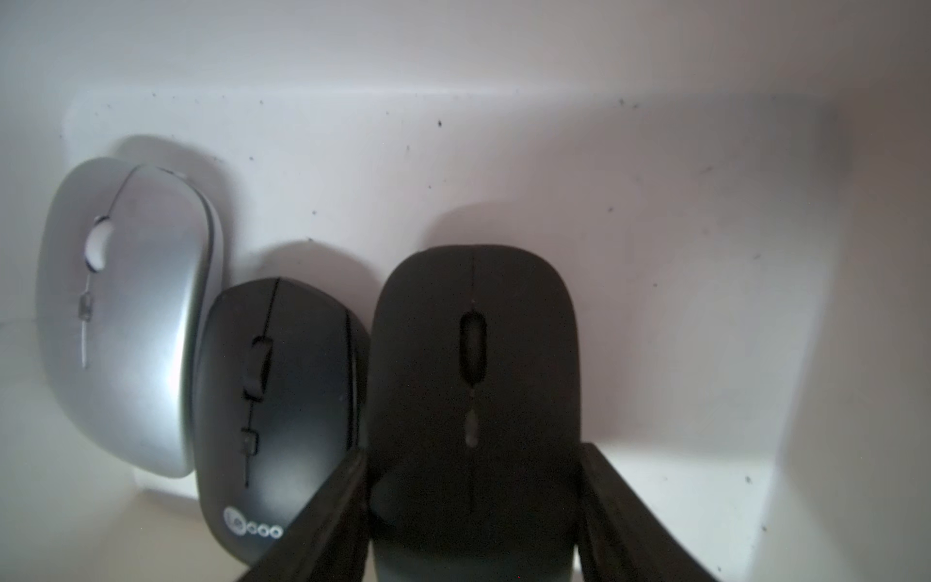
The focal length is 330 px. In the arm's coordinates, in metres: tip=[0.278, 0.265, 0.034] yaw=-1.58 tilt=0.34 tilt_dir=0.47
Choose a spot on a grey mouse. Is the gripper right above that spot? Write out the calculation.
Grey mouse: pixel (131, 255)
Where the gripper would land: (469, 472)
Error right in the picture: about -0.104 m
Error up in the picture: about 0.058 m
Picture right, in the arm's axes = (cos(yaw), sin(yaw)) = (cos(-1.58), sin(-1.58)) = (-0.009, -1.000)
Picture up, in the arm's axes = (-sin(yaw), cos(yaw)) = (1.000, -0.009)
Move = error right * picture right + error up * picture up = -0.104 * (-0.009, -1.000) + 0.058 * (1.000, -0.009) = (0.059, 0.103) m
New position = tip + move = (0.278, 0.265) + (0.059, 0.103) = (0.337, 0.368) m
Distance to move = sqrt(0.059^2 + 0.103^2) = 0.119 m
Lined up (within 0.02 m)? 0.119 >= 0.02, so no
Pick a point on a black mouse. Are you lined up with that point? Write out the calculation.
Black mouse: pixel (473, 415)
Where the gripper would land: (469, 472)
Error right in the picture: about 0.003 m
Error up in the picture: about 0.024 m
Picture right, in the arm's axes = (cos(yaw), sin(yaw)) = (cos(-1.58), sin(-1.58)) = (-0.009, -1.000)
Picture up, in the arm's axes = (-sin(yaw), cos(yaw)) = (1.000, -0.009)
Move = error right * picture right + error up * picture up = 0.003 * (-0.009, -1.000) + 0.024 * (1.000, -0.009) = (0.024, -0.003) m
New position = tip + move = (0.278, 0.265) + (0.024, -0.003) = (0.302, 0.262) m
Distance to move = sqrt(0.024^2 + (-0.003)^2) = 0.024 m
Lined up (within 0.02 m)? 0.024 >= 0.02, so no
